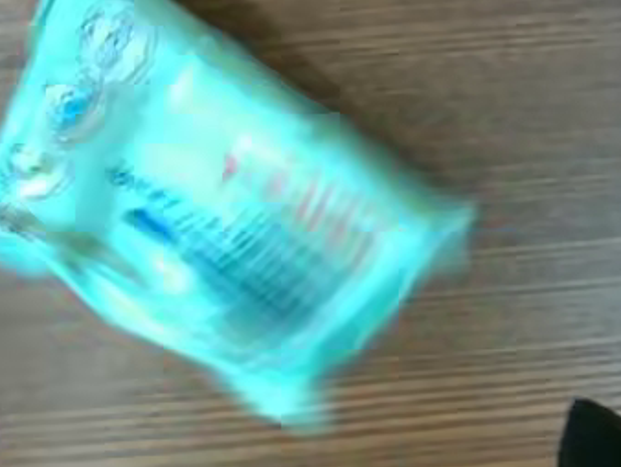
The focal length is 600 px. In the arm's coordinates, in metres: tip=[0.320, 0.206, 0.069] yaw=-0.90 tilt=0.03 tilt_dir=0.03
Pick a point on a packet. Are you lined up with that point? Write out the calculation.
Packet: pixel (197, 228)
Spot straight below the gripper: (272, 271)
Offset right in the picture ~ -0.017 m
Offset up in the picture ~ 0.011 m
Picture right, in the arm's axes = (cos(yaw), sin(yaw)) = (cos(-0.90), sin(-0.90)) = (0.622, -0.783)
Picture up, in the arm's axes = (-sin(yaw), cos(yaw)) = (0.783, 0.622)
Move = offset right * picture right + offset up * picture up = -0.017 * (0.622, -0.783) + 0.011 * (0.783, 0.622) = (-0.002, 0.020) m
Goal = tip + move = (0.320, 0.206) + (-0.002, 0.020) = (0.318, 0.226) m
Distance to move = sqrt((-0.002)**2 + 0.020**2) = 0.02010 m
Lined up (within 0.02 m)? 0.02010 >= 0.02, so no
